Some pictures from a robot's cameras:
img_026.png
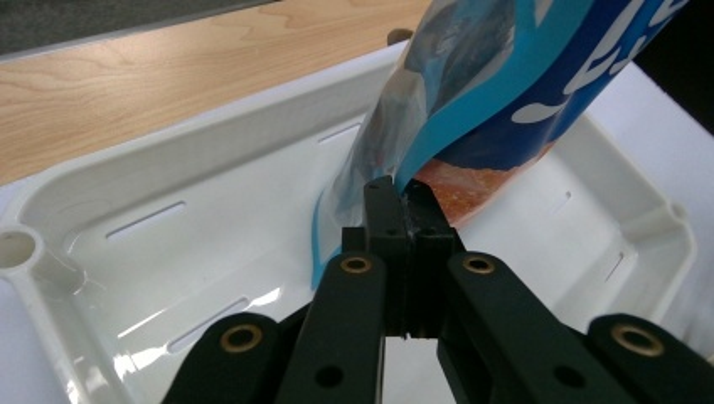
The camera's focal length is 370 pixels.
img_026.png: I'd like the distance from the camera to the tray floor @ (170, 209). Approx. 17 cm.
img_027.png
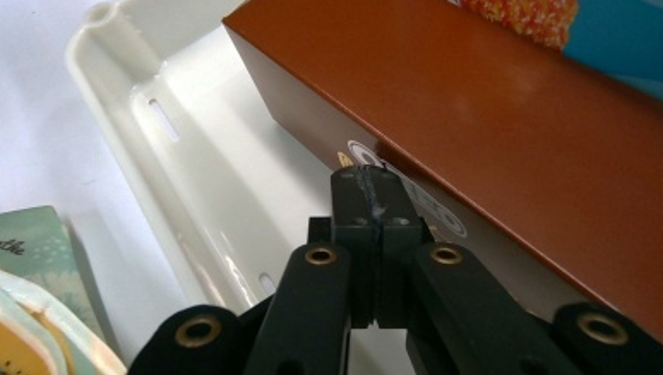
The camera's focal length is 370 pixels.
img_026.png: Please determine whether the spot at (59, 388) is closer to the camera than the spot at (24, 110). Yes.
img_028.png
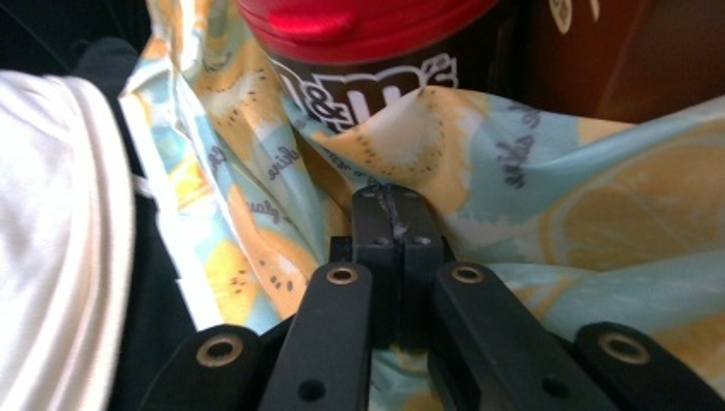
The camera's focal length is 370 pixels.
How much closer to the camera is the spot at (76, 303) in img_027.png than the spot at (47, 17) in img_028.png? 21 cm.
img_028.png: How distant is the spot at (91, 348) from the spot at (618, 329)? Approx. 16 cm.
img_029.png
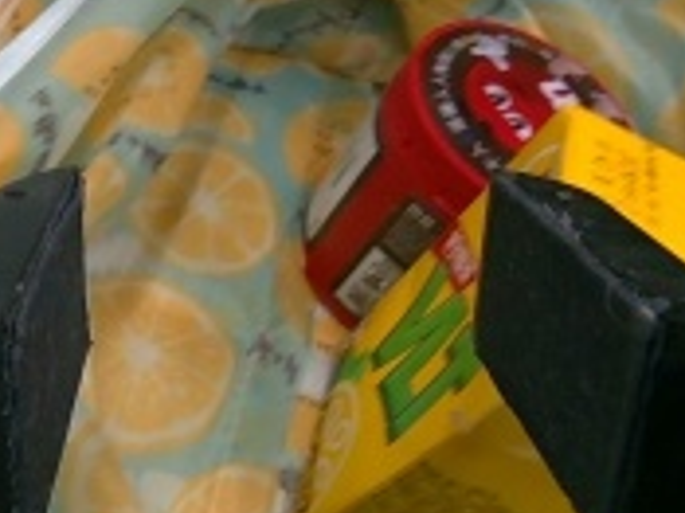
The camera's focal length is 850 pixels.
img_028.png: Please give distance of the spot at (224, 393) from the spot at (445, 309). Approx. 4 cm.
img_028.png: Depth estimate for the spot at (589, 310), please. Approx. 8 cm.
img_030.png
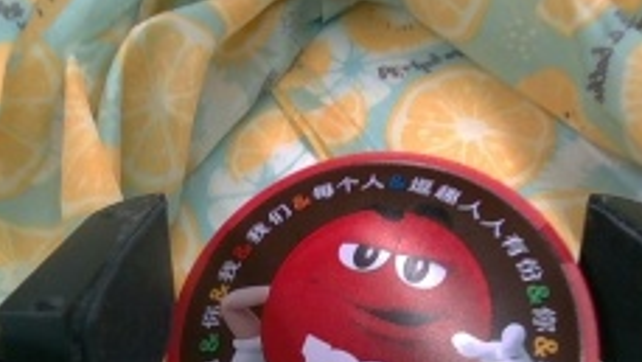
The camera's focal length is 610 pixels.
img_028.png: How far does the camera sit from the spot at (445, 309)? Approx. 7 cm.
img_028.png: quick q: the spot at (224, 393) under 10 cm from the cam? Yes.
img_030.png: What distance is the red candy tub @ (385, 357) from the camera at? Approx. 8 cm.
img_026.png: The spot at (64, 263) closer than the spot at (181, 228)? Yes.
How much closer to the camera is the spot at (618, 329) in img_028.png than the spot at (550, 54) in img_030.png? 11 cm.
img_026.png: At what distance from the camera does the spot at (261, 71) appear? Approx. 25 cm.
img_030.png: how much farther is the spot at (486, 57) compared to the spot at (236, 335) Approx. 10 cm.
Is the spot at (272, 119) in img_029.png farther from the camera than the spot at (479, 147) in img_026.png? Yes.
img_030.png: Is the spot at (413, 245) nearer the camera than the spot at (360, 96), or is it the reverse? The spot at (413, 245).
